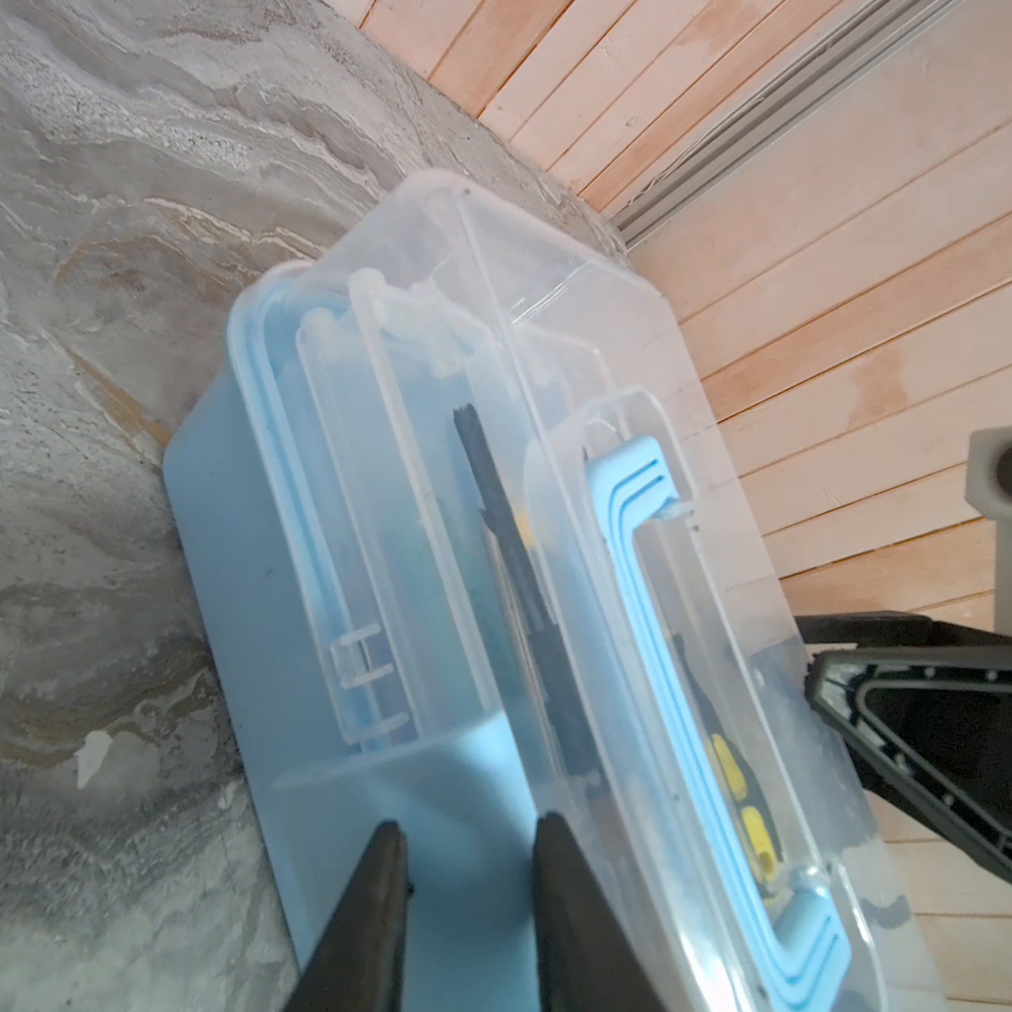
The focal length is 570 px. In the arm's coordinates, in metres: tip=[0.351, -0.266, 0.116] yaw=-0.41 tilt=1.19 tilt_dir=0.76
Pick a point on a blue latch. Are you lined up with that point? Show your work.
Blue latch: pixel (446, 793)
Where the gripper would land if it went straight down: (464, 854)
Offset right in the image: about -0.005 m
Offset up in the image: about 0.008 m
Image right, in the arm's axes = (cos(yaw), sin(yaw)) = (cos(-0.41), sin(-0.41)) = (0.917, -0.399)
Image up, in the arm's axes = (-sin(yaw), cos(yaw)) = (0.399, 0.917)
Move = offset right * image right + offset up * image up = -0.005 * (0.917, -0.399) + 0.008 * (0.399, 0.917) = (-0.001, 0.009) m
Goal = tip + move = (0.351, -0.266) + (-0.001, 0.009) = (0.350, -0.257) m
Distance to move = sqrt((-0.001)^2 + 0.009^2) = 0.009 m
Lined up (within 0.02 m)? 0.009 < 0.02, so yes
